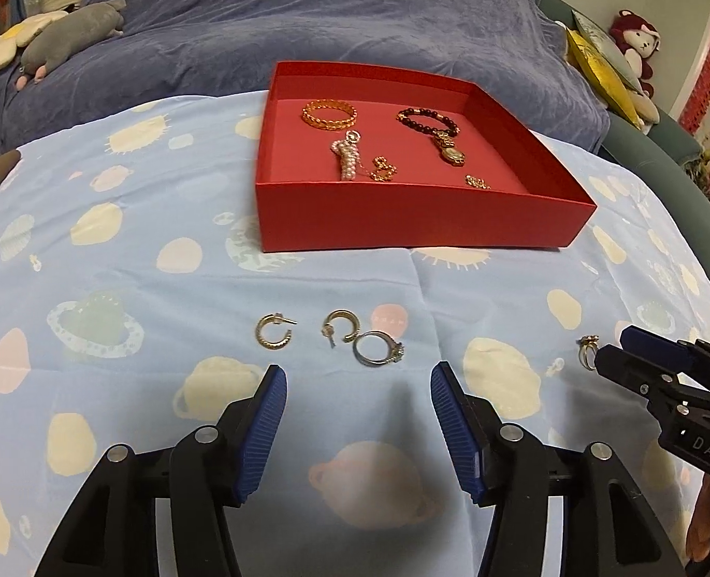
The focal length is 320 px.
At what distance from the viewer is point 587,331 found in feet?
0.607

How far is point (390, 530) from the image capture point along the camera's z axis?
0.104 m

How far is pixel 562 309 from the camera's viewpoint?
0.632 ft

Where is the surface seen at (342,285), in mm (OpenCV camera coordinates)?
(-7, -2, 175)

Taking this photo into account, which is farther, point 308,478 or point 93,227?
point 93,227

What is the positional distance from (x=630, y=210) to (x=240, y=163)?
503mm

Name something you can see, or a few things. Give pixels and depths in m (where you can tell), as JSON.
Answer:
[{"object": "purple blanket", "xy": [333, 12]}, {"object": "gold bangle", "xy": [330, 115]}, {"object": "silver ring", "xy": [377, 348]}, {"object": "dark bead bracelet", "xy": [429, 120]}, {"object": "red box", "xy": [410, 214], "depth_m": 0.175}]

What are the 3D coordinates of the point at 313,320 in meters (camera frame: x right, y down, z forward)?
(-0.021, 0.016, 0.160)

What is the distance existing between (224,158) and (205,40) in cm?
64.5

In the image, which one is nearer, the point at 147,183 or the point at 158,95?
the point at 147,183

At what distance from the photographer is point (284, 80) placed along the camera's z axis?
0.952ft

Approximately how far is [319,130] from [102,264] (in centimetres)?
21.7

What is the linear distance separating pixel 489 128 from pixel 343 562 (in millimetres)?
392

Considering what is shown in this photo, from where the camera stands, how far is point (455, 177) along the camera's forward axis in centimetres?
25.8

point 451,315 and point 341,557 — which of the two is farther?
point 451,315

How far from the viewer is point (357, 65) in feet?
0.951

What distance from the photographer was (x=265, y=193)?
0.481ft

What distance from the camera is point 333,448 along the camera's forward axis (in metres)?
0.123
